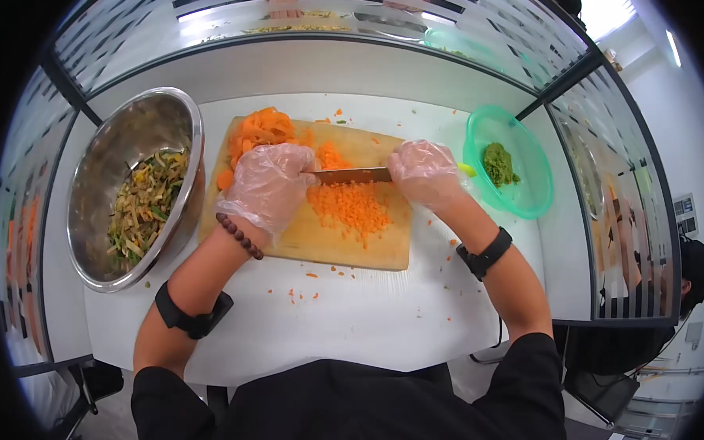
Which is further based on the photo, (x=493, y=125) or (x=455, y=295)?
(x=493, y=125)

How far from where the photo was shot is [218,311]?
26.8 cm

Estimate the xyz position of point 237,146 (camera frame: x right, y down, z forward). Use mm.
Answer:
(-160, -104, 303)

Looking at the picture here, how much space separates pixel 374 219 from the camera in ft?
1.15

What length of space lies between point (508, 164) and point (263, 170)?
0.47m

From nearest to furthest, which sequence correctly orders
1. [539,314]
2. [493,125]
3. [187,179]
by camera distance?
[187,179] → [539,314] → [493,125]

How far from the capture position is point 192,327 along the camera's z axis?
0.683 feet

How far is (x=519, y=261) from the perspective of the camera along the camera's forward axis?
26.3 cm

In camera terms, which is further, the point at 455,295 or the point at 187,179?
the point at 455,295

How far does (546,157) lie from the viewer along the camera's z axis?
1.282 feet

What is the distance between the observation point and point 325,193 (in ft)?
1.14

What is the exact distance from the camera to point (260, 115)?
0.32 m

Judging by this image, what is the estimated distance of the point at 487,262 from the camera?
0.28 metres

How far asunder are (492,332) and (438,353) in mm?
120

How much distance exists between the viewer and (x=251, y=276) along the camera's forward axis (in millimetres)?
323

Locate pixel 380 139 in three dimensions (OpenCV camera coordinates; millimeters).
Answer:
(46, -133, 386)

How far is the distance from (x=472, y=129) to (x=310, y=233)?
32.7 cm

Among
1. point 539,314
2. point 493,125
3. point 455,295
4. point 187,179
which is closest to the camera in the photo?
point 187,179

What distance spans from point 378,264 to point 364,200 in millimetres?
94

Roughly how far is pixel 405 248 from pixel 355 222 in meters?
0.09

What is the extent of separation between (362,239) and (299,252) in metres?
0.09

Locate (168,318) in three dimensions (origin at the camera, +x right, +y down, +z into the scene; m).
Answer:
(-0.192, 0.096, 0.182)

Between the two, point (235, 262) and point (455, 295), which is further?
point (455, 295)
